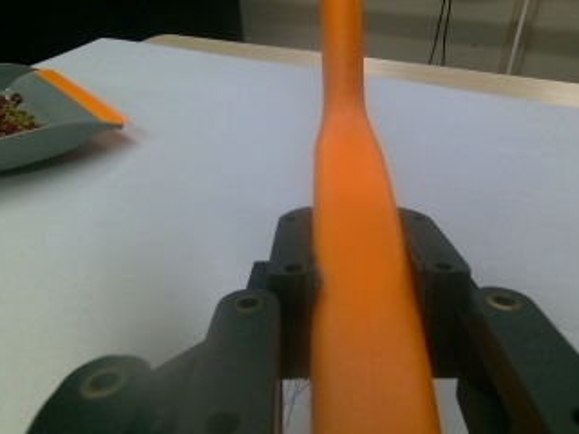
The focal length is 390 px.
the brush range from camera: 3.2 inches
